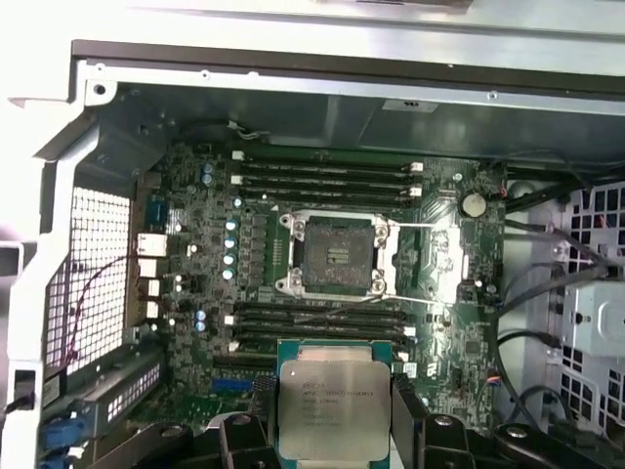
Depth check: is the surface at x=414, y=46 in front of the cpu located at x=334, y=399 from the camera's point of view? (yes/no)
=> No.
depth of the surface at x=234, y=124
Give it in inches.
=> Its depth is about 11.2 inches.
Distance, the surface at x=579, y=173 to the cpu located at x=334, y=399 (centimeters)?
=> About 29.6 centimeters apart.
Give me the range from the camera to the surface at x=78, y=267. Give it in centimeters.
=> Maybe 23.1 centimeters.
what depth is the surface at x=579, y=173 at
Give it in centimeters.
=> Looks like 31.7 centimeters.
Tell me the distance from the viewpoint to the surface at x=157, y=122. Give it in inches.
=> It's about 10.3 inches away.
